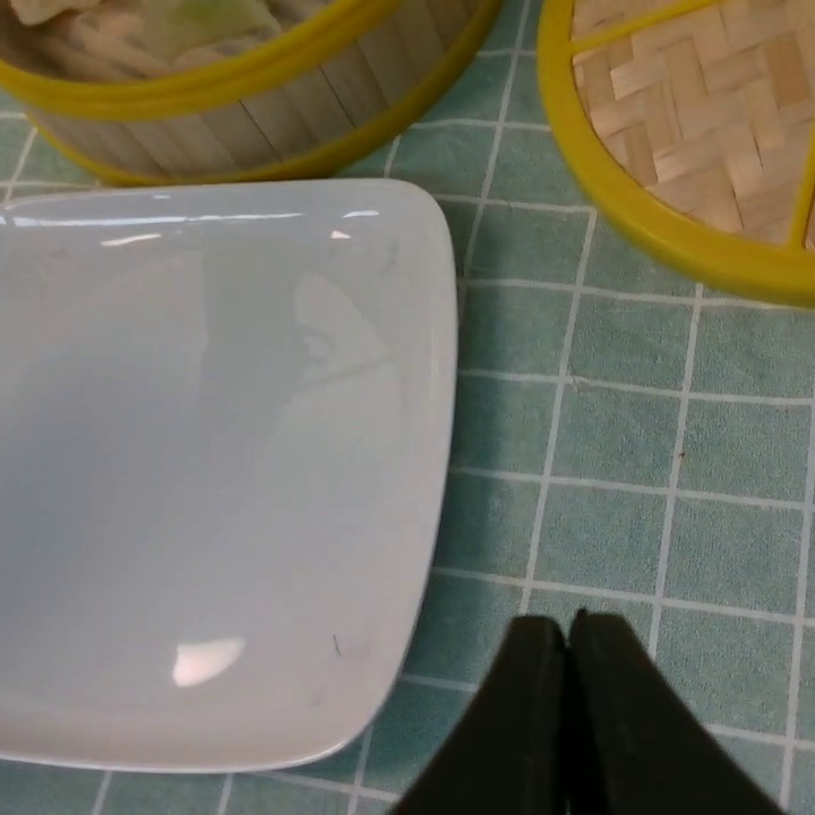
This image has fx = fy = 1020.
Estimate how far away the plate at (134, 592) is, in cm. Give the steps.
Real size ≈ 24.0 cm
Edge pixels: (113, 768), (179, 189)
Apparent size = sqrt((179 - 113)^2 + (768 - 189)^2) = 583 px
Distance from the camera = focal length * real size / apparent size = 1020 * 24.0 / 583 = 42.0 cm
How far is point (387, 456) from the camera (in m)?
0.40
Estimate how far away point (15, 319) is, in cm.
45.9
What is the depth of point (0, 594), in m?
0.41
